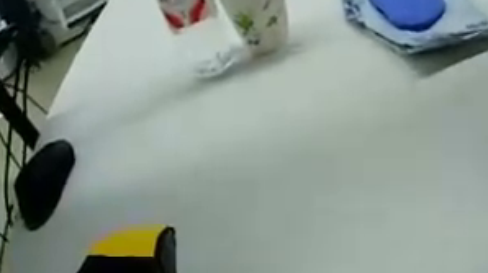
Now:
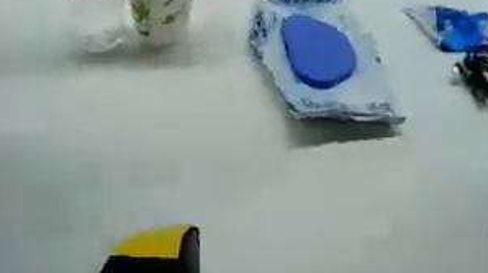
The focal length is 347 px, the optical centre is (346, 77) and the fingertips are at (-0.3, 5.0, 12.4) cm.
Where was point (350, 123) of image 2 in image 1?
[459, 44]
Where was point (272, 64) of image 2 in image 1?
[375, 26]
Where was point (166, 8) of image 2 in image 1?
[266, 12]
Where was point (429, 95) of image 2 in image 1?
out of view
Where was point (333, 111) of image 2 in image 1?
[443, 38]
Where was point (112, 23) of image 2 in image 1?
[220, 47]
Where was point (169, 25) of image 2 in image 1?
[273, 27]
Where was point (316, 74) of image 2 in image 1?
[415, 19]
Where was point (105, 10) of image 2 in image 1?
[211, 36]
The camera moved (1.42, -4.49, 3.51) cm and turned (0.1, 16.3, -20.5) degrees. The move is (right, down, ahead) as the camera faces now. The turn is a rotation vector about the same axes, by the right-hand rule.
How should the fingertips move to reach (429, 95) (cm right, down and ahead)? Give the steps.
Same point in image 1: out of view, so can't triangulate
Estimated depth ≈ 36.8 cm
Right of the camera ≈ 9.0 cm
Down from the camera ≈ 2.0 cm
Offset = (right, down, depth) − fingertips = (9.0, 2.0, 36.8) − (-0.3, 5.0, 12.4) = (9.3, -3.0, 24.4) cm
Between the fingers? no
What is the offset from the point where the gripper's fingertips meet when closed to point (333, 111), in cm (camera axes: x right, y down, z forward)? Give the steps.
Same point in image 1: (443, 38)
Lens distortion: small
Corrected for the turn = (443, 38) rotated by (-0.1, -16.3, 20.5) degrees = (351, 58)
Disparity in y = 58 − 111 = -53 px
Pixels from centre = 58 − 77 = -19 px
Depth = (focal length × move down − pixels from centre × move ahead) ÷ disparity = (347 × (-4.49) − (-19) × 3.51) ÷ (-53) = (-1558.03 − (-66.69)) ÷ (-53) = -1491.34 ÷ (-53) = 28.1 cm
Right of the camera = (x − centre x) × depth ÷ focal length = (333 − 346) × 28.1 ÷ 347 = -1.1 cm
Down from the camera = (y − centre y) × depth ÷ focal length = (111 − 77) × 28.1 ÷ 347 = 2.8 cm
Offset = (right, down, depth) − fingertips = (-1.1, 2.8, 28.1) − (-0.3, 5.0, 12.4) = (-0.8, -2.2, 15.7) cm
Between the fingers? no
